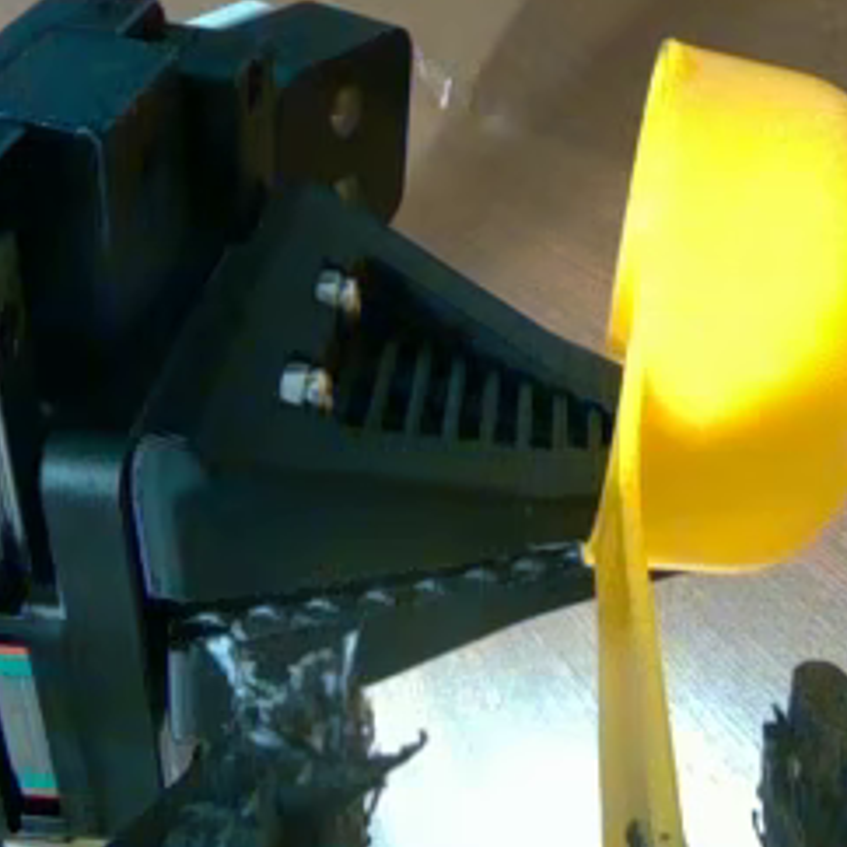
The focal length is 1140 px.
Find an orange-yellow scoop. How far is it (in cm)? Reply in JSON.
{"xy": [757, 274], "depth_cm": 12.9}
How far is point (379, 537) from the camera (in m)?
0.131
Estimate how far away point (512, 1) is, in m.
0.845
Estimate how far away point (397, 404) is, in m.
0.152
